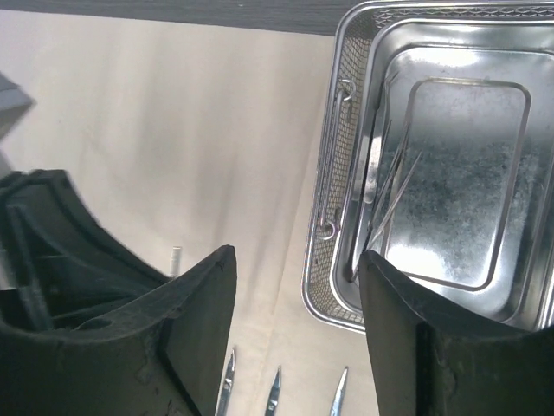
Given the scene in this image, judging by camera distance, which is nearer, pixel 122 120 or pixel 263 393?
pixel 263 393

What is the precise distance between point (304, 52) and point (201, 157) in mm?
155

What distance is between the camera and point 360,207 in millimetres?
345

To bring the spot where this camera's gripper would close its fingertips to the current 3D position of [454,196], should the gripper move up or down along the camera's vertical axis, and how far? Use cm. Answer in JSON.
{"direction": "up", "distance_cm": 3.0}

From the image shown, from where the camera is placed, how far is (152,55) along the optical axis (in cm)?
44.5

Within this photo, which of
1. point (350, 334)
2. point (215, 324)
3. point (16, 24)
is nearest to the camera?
point (215, 324)

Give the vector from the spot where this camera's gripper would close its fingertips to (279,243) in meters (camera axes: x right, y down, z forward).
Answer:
(-0.005, 0.016, 0.233)

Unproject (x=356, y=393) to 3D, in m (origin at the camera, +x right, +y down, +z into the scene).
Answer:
(0.076, 0.178, 0.351)

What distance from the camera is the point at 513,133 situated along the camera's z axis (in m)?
0.29

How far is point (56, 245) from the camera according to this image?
0.690ft

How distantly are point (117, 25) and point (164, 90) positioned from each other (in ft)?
0.36

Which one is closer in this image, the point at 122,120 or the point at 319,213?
the point at 319,213

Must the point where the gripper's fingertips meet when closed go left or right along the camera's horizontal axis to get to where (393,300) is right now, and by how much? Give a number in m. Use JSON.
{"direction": "right", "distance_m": 0.021}

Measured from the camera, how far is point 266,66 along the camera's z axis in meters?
0.39

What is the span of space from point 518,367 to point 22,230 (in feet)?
0.75

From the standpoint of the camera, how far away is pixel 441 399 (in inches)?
2.39

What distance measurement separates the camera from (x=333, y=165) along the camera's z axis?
0.29 metres

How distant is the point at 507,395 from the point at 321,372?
348 millimetres

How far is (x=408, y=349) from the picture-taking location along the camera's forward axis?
7.7cm

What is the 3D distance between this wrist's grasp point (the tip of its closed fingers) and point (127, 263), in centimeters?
13.7

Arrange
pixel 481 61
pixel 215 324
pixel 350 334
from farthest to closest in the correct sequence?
pixel 350 334, pixel 481 61, pixel 215 324

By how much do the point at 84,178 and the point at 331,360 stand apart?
375 mm

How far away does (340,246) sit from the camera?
31.5cm

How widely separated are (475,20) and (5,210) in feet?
1.05

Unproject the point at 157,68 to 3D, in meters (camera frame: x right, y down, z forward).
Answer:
(-0.136, -0.161, 0.442)

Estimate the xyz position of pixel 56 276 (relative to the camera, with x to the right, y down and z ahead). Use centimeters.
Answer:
(-12.4, 3.9, 22.0)

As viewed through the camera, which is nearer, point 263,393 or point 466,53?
point 466,53
